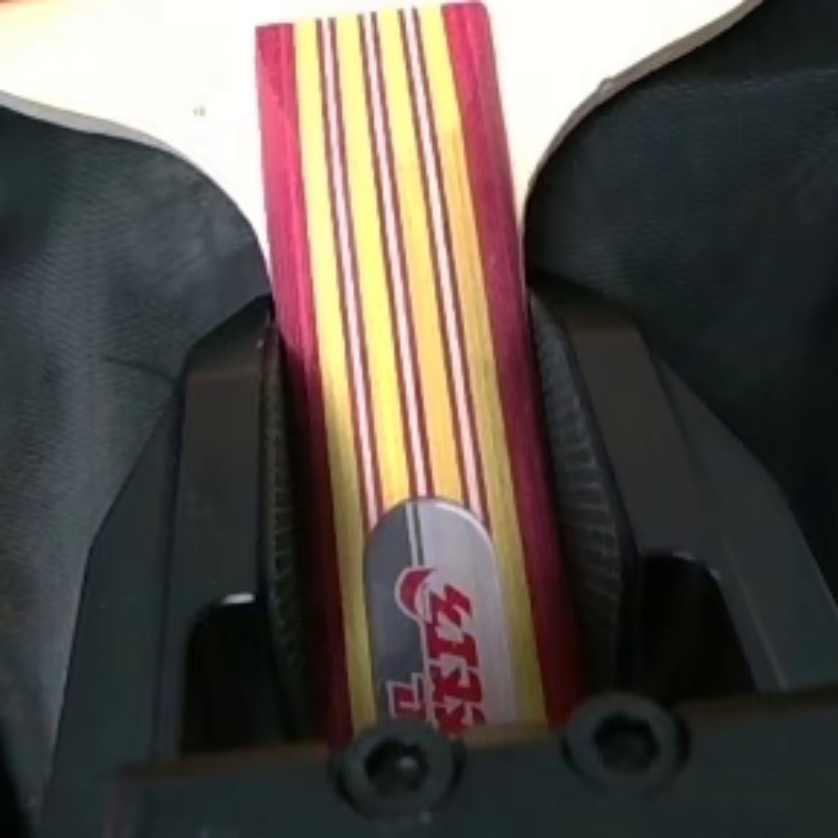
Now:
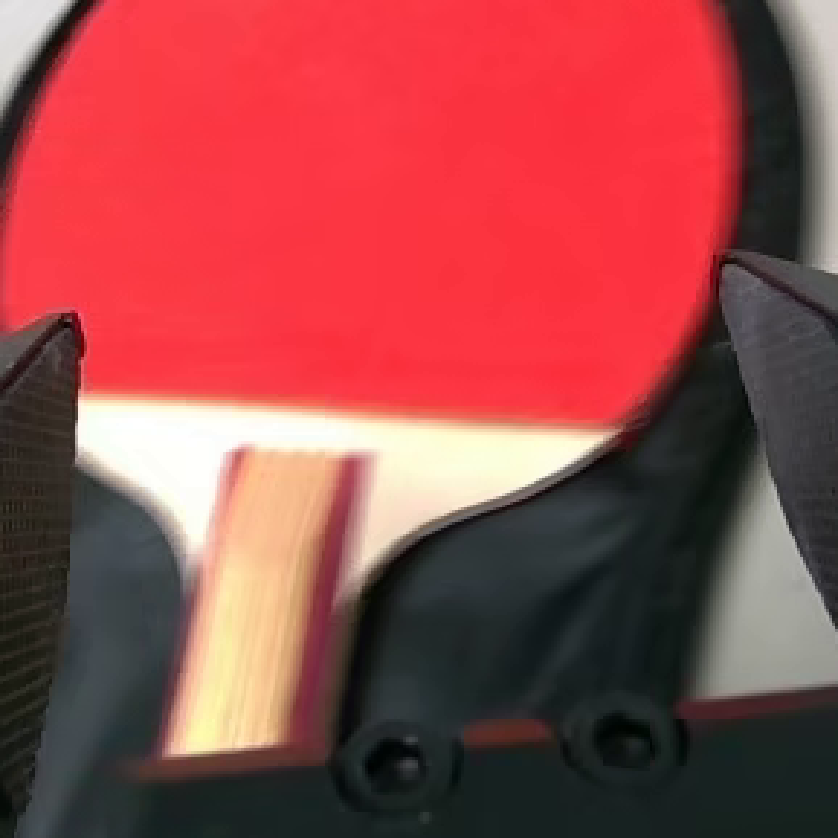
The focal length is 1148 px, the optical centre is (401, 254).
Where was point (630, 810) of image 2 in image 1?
on the gripper
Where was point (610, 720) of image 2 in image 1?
on the gripper
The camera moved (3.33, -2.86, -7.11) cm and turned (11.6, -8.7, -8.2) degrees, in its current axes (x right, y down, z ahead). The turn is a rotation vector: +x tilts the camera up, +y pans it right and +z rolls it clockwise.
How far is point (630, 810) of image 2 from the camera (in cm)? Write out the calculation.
Match in image 1: it moves with the camera, so can't triangulate
Depth by eye ~ 6.1 cm
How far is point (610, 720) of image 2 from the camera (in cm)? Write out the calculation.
Match in image 1: it moves with the camera, so can't triangulate
Depth by eye ~ 6.6 cm
